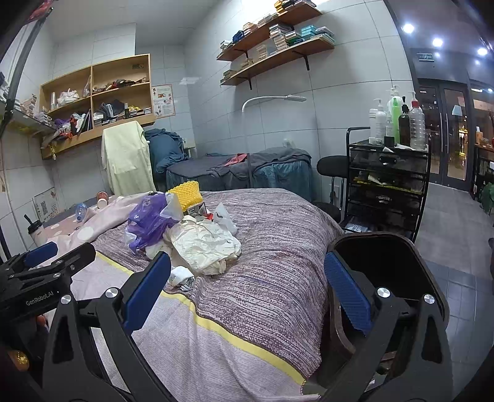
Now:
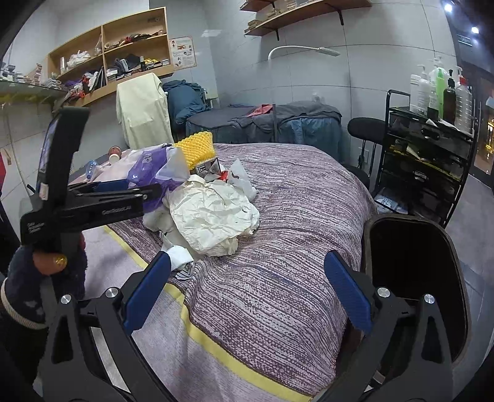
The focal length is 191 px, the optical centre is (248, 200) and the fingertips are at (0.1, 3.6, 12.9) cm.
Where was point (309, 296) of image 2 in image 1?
[283, 291]
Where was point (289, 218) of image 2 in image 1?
[263, 243]
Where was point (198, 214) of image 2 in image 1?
[194, 243]
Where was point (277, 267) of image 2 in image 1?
[257, 274]
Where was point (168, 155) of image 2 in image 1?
[167, 199]
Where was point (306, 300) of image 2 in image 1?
[281, 293]
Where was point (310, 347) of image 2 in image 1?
[290, 328]
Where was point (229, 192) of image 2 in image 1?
[215, 229]
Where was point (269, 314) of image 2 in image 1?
[254, 303]
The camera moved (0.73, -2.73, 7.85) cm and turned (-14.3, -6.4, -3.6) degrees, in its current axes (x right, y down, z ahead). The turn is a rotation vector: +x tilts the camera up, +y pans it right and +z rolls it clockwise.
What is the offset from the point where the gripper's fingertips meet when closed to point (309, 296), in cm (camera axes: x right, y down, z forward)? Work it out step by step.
Match in image 1: (283, 291)
Lens distortion: noticeable, but triangulation still works here
Without the rotation = (283, 291) rotated by (14.3, 6.4, 3.6) degrees = (298, 242)
Shift in y = 242 - 296 = -54 px
Pixels from centre = 242 - 200 = 42 px
Depth = (focal length * move down - pixels from centre * move ahead) / shift = (191 * (-2.73) - 42 * 7.85) / (-54) = (-521.43 - 329.7) / (-54) = -851.13 / (-54) = 15.8 cm
Right of the camera: about 5.8 cm
Down from the camera: about 9.2 cm
From the fingertips = (right, down, depth) - fingertips = (5.8, 9.2, 15.8) - (0.1, 3.6, 12.9) = (5.7, 5.6, 2.9) cm
Between the fingers? no
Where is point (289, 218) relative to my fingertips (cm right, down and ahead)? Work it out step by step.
Match in image 1: (263, 243)
Lens distortion: too large to triangulate
Estimated depth: about 25.1 cm
Right of the camera = (x - centre x) * depth / focal length = (289 - 248) * 25.1 / 191 = 5.4 cm
Down from the camera = (y - centre y) * depth / focal length = (218 - 200) * 25.1 / 191 = 2.4 cm
From the fingertips = (right, down, depth) - fingertips = (5.4, 2.4, 25.1) - (0.1, 3.6, 12.9) = (5.3, -1.2, 12.2) cm
Between the fingers? no
